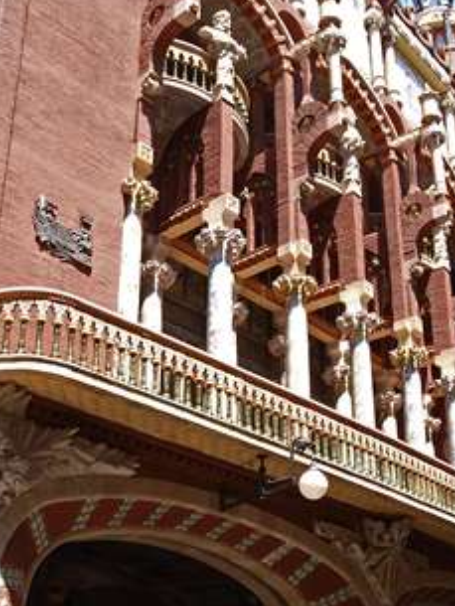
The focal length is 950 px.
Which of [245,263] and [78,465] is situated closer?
[78,465]

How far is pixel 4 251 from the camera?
13.0 m

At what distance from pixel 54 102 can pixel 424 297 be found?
1280 centimetres

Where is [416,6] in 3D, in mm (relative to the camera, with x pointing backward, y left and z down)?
(-37403, -7387, -11581)

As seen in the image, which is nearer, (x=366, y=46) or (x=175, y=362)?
(x=175, y=362)

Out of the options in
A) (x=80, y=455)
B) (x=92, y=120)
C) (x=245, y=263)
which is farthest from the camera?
(x=245, y=263)

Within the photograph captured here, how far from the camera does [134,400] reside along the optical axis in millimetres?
11669

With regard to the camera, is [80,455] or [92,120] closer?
[80,455]

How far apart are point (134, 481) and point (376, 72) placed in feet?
53.1

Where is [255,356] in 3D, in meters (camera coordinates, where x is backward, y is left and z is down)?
(-20.69, -0.61, 1.17)

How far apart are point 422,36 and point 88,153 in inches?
704

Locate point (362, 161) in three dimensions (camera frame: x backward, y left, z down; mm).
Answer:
(-24281, -3441, -3590)

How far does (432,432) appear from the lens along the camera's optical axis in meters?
23.4

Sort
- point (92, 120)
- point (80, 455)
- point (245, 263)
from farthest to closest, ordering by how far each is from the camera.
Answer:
point (245, 263)
point (92, 120)
point (80, 455)

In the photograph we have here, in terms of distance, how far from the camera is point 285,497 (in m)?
15.0

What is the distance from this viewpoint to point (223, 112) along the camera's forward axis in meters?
17.7

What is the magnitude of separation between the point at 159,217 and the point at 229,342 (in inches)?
144

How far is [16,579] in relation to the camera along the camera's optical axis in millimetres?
11487

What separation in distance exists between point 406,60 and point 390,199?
7.46 metres

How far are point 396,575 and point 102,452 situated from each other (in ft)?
22.5

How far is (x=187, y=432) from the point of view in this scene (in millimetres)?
12586

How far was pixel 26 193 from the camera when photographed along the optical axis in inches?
536

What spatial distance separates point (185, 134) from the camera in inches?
741
